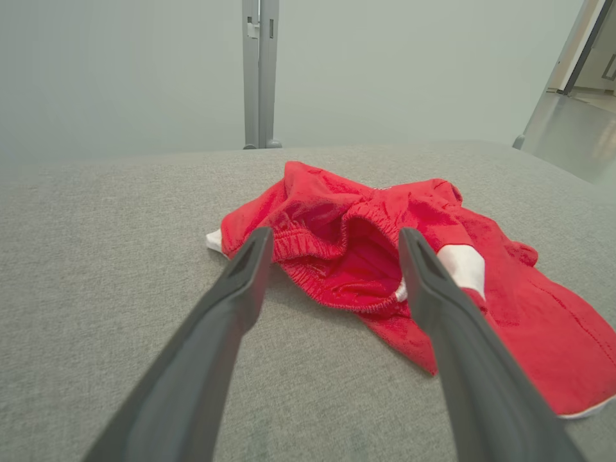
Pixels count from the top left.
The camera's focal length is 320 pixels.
Depth of the garment at column 373, row 267 from the viewer?
approximately 0.207 m
Give the 3D distance separating the spot at pixel column 215, row 67 and the garment at column 373, row 267.
approximately 0.558 m
Distance of the spot at pixel column 289, row 153 from the lens?
approximately 0.391 m
